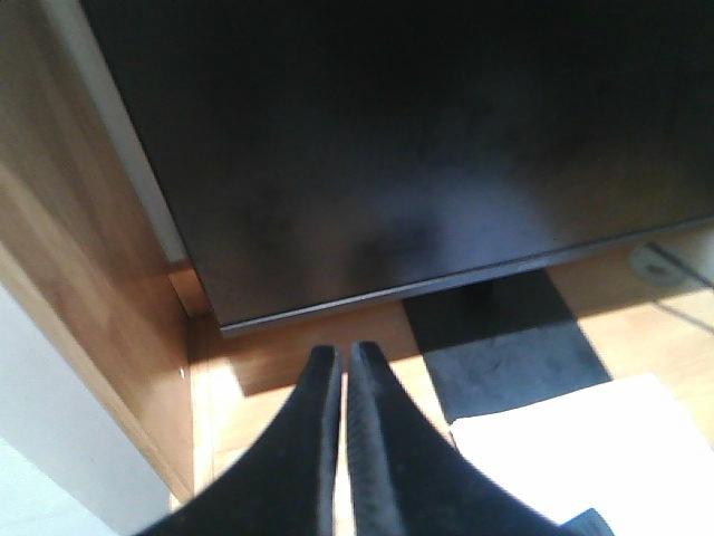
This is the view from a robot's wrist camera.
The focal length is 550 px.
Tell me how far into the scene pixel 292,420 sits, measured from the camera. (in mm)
86

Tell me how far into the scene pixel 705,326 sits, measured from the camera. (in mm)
557

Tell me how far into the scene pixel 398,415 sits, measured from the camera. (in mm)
86

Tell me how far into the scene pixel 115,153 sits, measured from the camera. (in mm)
522

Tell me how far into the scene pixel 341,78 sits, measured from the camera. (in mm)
337

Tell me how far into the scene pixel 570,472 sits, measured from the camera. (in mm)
471

